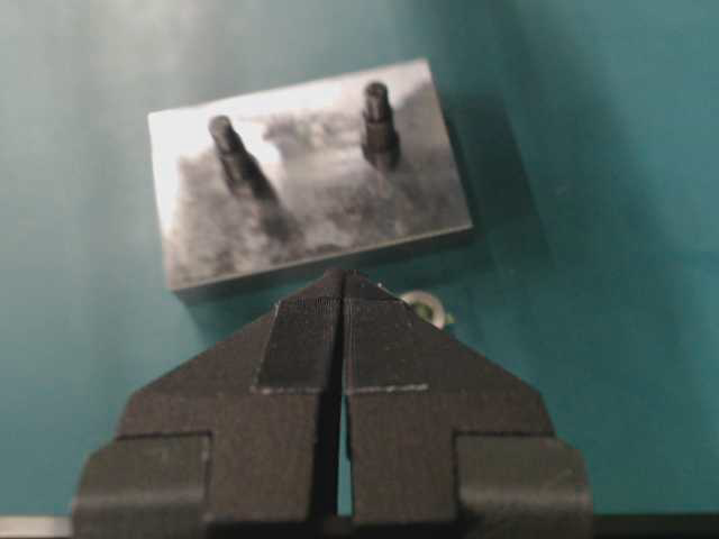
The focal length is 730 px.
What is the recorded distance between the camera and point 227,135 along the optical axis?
32.7cm

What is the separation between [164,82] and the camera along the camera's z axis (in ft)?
1.34

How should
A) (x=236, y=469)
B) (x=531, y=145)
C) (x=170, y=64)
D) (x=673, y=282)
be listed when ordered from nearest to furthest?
(x=236, y=469), (x=673, y=282), (x=531, y=145), (x=170, y=64)

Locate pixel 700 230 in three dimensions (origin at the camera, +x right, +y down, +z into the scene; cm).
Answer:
(16.8, -2.4, 35.5)

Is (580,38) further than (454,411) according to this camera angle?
Yes

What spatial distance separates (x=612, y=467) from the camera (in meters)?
0.32

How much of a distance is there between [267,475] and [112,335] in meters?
0.30

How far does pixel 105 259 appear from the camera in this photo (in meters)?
0.37

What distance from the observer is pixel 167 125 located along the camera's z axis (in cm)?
37.1

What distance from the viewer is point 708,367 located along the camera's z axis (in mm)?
333

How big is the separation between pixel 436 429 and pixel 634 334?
28.6 cm

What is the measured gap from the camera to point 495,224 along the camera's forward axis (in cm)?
36.4

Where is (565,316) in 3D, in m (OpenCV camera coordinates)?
(0.100, 0.017, 0.346)

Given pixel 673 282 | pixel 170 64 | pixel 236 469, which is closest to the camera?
pixel 236 469

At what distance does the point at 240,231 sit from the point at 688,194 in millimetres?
221

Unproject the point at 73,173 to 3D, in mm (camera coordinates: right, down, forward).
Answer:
(-152, -58, 394)

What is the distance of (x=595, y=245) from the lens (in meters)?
0.36

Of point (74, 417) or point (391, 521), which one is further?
point (74, 417)

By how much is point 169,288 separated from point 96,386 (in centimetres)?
6.1

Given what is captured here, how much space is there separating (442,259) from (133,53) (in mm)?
216

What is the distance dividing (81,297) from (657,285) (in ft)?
0.93

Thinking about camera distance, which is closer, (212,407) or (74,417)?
(212,407)

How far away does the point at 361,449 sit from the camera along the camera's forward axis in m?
0.09
